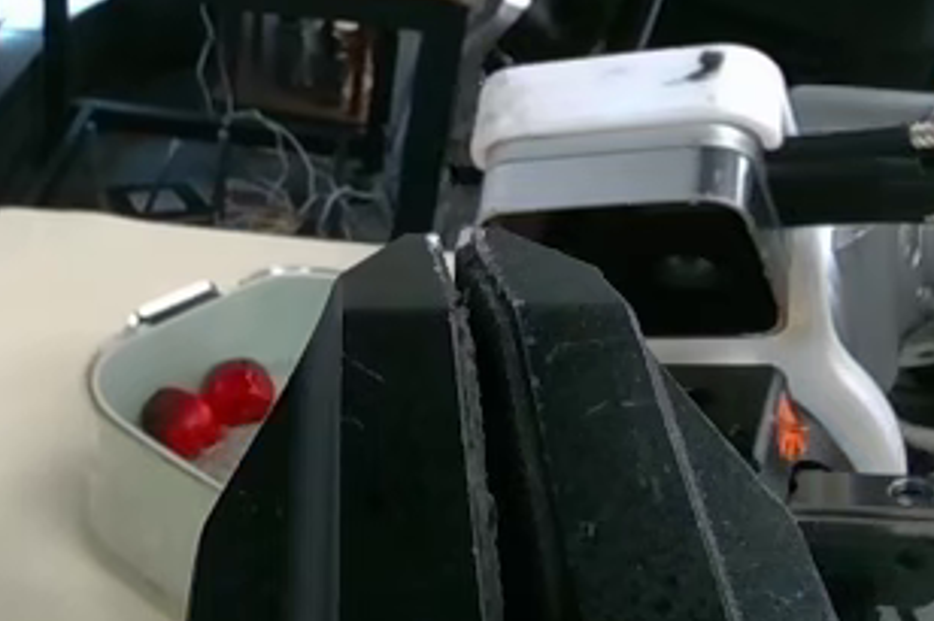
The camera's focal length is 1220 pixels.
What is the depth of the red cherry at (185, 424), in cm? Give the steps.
Actual span: about 2.7 cm
Edge pixels: (156, 395), (207, 446)
Span in pixels = sqrt((207 - 156)^2 + (446 - 395)^2) = 72 px
Distance from the camera = focal length * actual span / span in pixels = 1220 * 2.7 / 72 = 45.8 cm
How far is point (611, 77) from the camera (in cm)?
16.8
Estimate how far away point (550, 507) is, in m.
0.063
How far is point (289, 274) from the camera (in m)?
0.520
